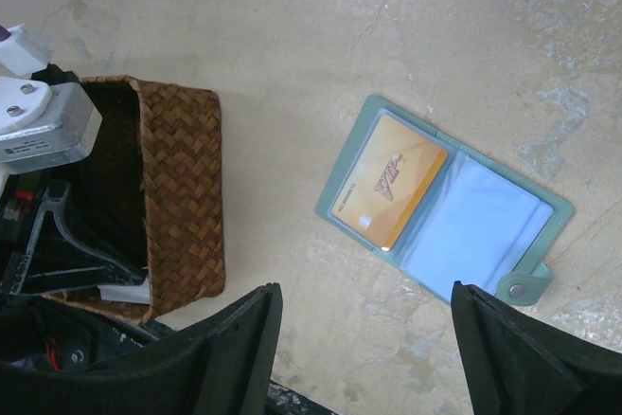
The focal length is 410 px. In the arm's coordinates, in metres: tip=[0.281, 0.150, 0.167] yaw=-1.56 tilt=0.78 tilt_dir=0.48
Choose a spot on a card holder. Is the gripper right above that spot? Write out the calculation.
Card holder: pixel (475, 222)
Where the gripper would land: (457, 239)
Offset right in the image ~ 0.013 m
Offset up in the image ~ 0.013 m
Image right, in the arm's axes = (cos(yaw), sin(yaw)) = (cos(-1.56), sin(-1.56)) = (0.011, -1.000)
Image up, in the arm's axes = (-sin(yaw), cos(yaw)) = (1.000, 0.011)
Move = offset right * image right + offset up * image up = 0.013 * (0.011, -1.000) + 0.013 * (1.000, 0.011) = (0.013, -0.013) m
Goal = tip + move = (0.281, 0.150) + (0.013, -0.013) = (0.294, 0.137) m
Length of the move = sqrt(0.013**2 + (-0.013)**2) = 0.018 m
Lined up (within 0.02 m)? 0.018 < 0.02, so yes
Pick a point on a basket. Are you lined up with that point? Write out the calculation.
Basket: pixel (160, 128)
Where the gripper would land: (457, 239)
Offset right in the image ~ -0.211 m
Offset up in the image ~ 0.081 m
Image right, in the arm's axes = (cos(yaw), sin(yaw)) = (cos(-1.56), sin(-1.56)) = (0.011, -1.000)
Image up, in the arm's axes = (-sin(yaw), cos(yaw)) = (1.000, 0.011)
Move = offset right * image right + offset up * image up = -0.211 * (0.011, -1.000) + 0.081 * (1.000, 0.011) = (0.079, 0.212) m
Goal = tip + move = (0.281, 0.150) + (0.079, 0.212) = (0.360, 0.362) m
Length of the move = sqrt(0.079**2 + 0.212**2) = 0.226 m
Lined up (within 0.02 m)? 0.226 >= 0.02, so no
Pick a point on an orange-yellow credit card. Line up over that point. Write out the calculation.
Orange-yellow credit card: pixel (399, 161)
Where the gripper would land: (457, 239)
Offset right in the image ~ -0.039 m
Offset up in the image ~ 0.054 m
Image right, in the arm's axes = (cos(yaw), sin(yaw)) = (cos(-1.56), sin(-1.56)) = (0.011, -1.000)
Image up, in the arm's axes = (-sin(yaw), cos(yaw)) = (1.000, 0.011)
Move = offset right * image right + offset up * image up = -0.039 * (0.011, -1.000) + 0.054 * (1.000, 0.011) = (0.054, 0.040) m
Goal = tip + move = (0.281, 0.150) + (0.054, 0.040) = (0.335, 0.190) m
Length of the move = sqrt(0.054**2 + 0.040**2) = 0.067 m
Lined up before the move (within 0.02 m)? 0.067 >= 0.02, so no
